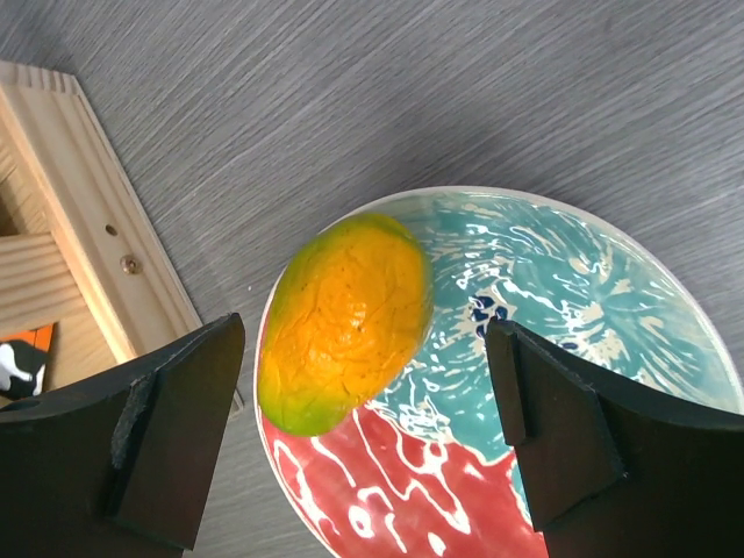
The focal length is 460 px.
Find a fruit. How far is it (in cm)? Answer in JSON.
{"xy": [350, 313], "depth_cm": 15.6}
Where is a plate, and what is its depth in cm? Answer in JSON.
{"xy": [414, 477], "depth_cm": 23.2}
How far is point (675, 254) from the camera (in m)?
0.179
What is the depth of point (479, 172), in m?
0.202
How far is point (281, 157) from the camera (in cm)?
23.9
